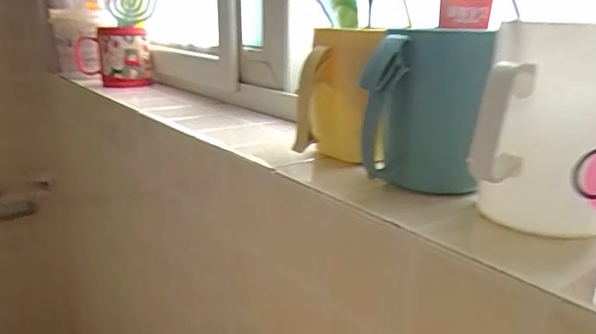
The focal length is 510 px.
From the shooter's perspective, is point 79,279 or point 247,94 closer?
point 247,94

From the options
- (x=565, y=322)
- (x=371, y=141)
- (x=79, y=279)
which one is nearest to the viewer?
(x=565, y=322)

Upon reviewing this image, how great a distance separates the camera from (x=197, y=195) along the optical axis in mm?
535

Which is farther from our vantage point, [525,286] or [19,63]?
[19,63]

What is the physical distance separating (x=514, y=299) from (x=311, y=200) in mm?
161

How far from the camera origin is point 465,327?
0.271 m

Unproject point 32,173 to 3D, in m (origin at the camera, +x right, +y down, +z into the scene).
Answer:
(-0.620, 0.015, 1.198)

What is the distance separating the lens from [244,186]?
0.453m

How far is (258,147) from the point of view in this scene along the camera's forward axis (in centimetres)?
46.9

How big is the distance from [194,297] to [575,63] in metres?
0.471

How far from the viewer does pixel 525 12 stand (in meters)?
0.352

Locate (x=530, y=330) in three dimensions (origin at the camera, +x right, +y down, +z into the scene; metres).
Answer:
(0.111, 0.078, 0.240)

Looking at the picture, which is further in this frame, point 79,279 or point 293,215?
point 79,279

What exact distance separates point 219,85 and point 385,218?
1.603 feet

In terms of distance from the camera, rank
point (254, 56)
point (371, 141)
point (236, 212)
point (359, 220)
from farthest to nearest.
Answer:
point (254, 56) > point (236, 212) > point (371, 141) > point (359, 220)

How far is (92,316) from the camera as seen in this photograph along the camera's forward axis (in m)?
1.329

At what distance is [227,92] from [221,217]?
27.9 cm

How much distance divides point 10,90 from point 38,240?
40.0 cm

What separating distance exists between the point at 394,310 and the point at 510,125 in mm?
132

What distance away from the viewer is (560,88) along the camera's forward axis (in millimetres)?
261

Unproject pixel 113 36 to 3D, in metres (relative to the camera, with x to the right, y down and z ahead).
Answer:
(-0.309, -0.219, 0.862)

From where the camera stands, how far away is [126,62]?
0.867 metres

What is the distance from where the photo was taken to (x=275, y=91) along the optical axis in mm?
620
